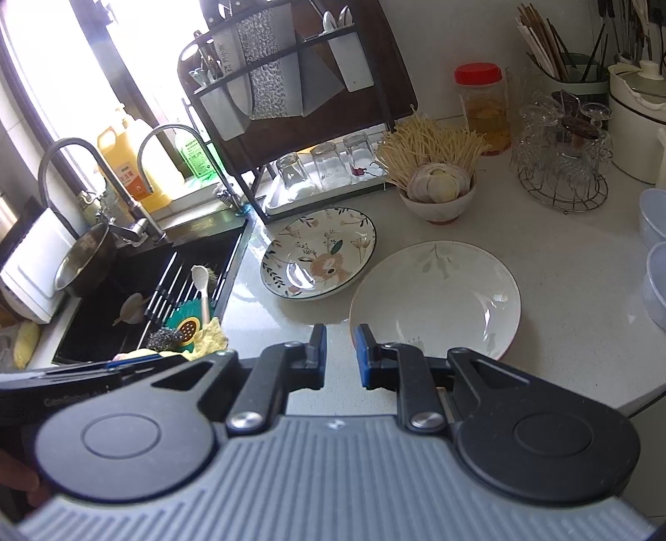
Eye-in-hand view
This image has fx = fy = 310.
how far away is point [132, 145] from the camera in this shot 65.4 centimeters.
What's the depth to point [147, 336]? 55.7 centimeters.
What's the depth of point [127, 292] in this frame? 90.6 centimeters.
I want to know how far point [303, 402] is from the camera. 32.4 centimeters.
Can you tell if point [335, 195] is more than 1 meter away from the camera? No.
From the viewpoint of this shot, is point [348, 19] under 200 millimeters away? No.
